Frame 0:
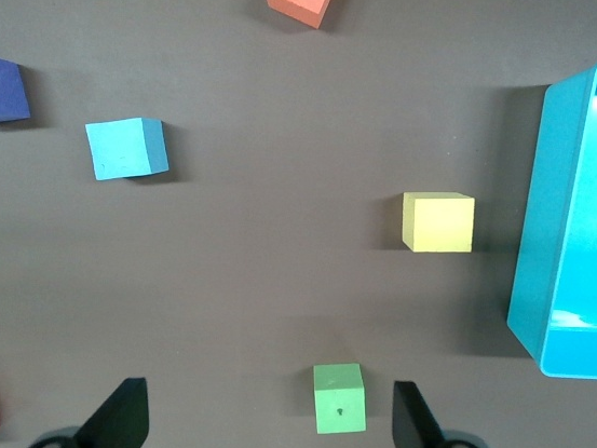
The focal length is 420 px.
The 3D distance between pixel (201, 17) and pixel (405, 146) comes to 0.274 metres.
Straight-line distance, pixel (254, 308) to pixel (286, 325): 0.047 metres.
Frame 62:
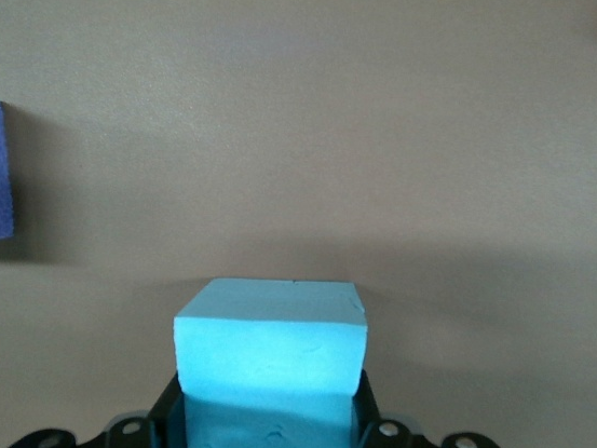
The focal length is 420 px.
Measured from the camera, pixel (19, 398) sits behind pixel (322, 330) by 0.068 metres.
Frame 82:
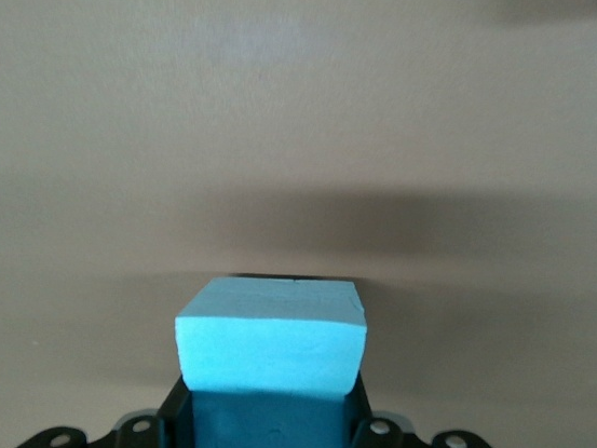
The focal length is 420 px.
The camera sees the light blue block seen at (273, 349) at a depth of 0.128 metres.
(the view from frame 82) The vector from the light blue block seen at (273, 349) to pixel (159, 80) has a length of 0.139 metres.
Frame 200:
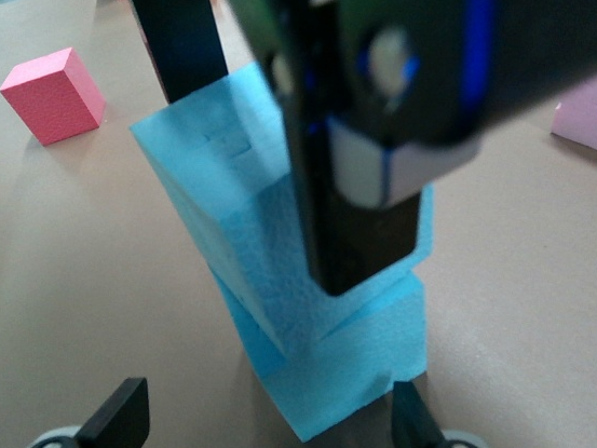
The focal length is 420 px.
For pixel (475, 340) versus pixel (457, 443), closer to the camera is pixel (457, 443).
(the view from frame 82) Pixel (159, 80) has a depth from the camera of 0.198 metres.
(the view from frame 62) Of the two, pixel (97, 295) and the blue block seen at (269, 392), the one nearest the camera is the blue block seen at (269, 392).
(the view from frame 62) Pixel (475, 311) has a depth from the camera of 0.188 metres.
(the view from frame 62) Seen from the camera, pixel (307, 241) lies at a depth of 0.187 metres.
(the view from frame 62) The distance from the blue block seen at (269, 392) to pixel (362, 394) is 0.030 metres.
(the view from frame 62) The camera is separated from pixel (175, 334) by 0.134 metres.
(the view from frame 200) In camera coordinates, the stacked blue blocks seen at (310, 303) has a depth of 0.110 metres.
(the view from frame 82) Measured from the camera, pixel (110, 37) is 0.195 metres away.
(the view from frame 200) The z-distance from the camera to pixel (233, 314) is 0.143 metres.
